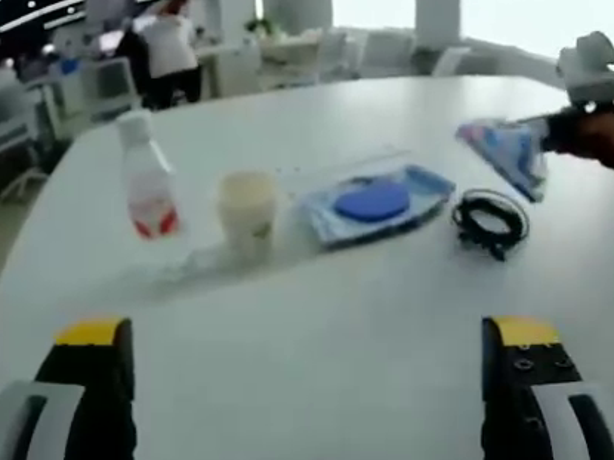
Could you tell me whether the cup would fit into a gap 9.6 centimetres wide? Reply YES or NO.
YES
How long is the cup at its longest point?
~9.7 centimetres
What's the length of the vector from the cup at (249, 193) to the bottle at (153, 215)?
~9.9 centimetres
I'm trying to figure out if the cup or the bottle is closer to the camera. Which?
The bottle
